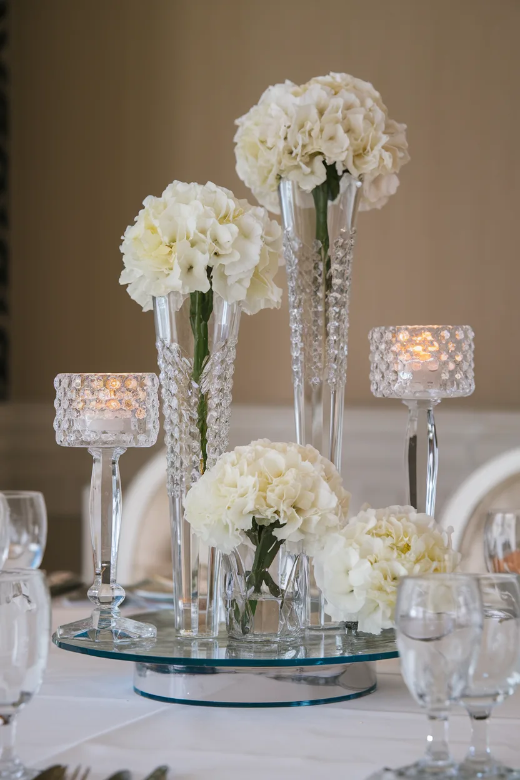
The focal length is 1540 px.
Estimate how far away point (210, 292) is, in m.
1.505
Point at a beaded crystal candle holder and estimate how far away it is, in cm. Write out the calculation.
Location: (105, 439)
Edges: (105, 374), (110, 642)
Apparent size = sqrt((110 - 105)**2 + (642 - 374)**2) = 268 px
True size ~ 26.2 cm
Depth = focal length * true size / apparent size = 1540 * 26.2 / 268 = 150.6 cm
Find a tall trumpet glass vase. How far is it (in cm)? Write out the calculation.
Location: (319, 314)
Edges: (319, 185), (319, 625)
Apparent size = 625 - 185 = 440 px
True size ~ 46.4 cm
Depth = focal length * true size / apparent size = 1540 * 46.4 / 440 = 162.4 cm
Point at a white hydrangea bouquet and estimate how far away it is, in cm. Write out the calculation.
Location: (201, 260)
Edges: (194, 183), (204, 466)
Apparent size = sqrt((204 - 194)**2 + (466 - 183)**2) = 283 px
True size ~ 27.0 cm
Depth = focal length * true size / apparent size = 1540 * 27.0 / 283 = 146.9 cm
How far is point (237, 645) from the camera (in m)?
1.429
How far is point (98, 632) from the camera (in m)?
1.487
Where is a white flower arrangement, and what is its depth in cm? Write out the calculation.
Location: (320, 140)
Edges: (235, 140), (405, 139)
Apparent size = sqrt((405 - 235)**2 + (140 - 139)**2) = 170 px
True size ~ 17.5 cm
Depth = focal length * true size / apparent size = 1540 * 17.5 / 170 = 158.5 cm
